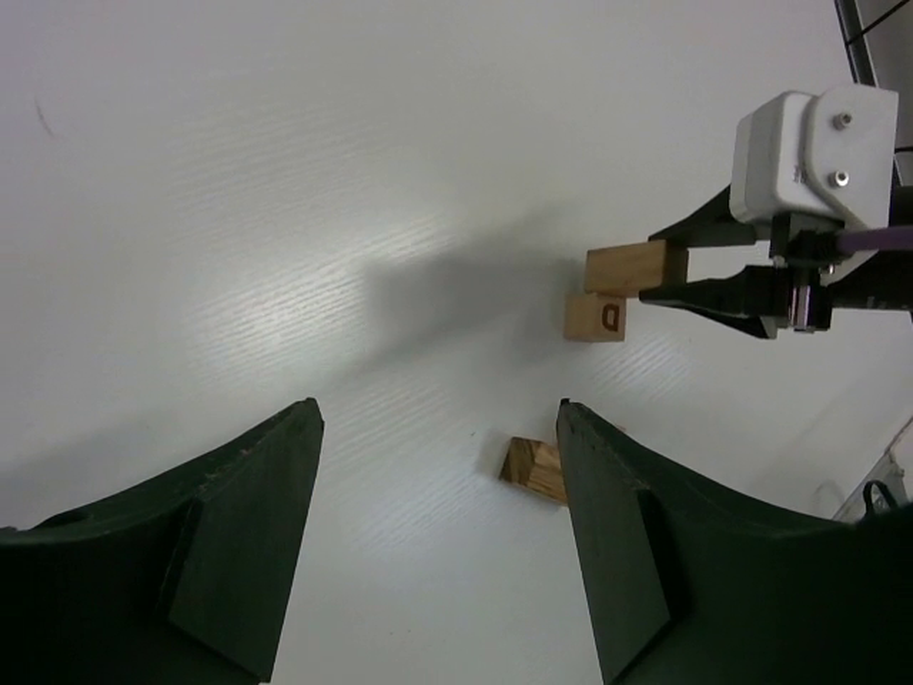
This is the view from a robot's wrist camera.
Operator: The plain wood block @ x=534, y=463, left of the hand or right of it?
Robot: right
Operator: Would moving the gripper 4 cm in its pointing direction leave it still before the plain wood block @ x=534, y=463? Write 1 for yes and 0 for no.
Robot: 1
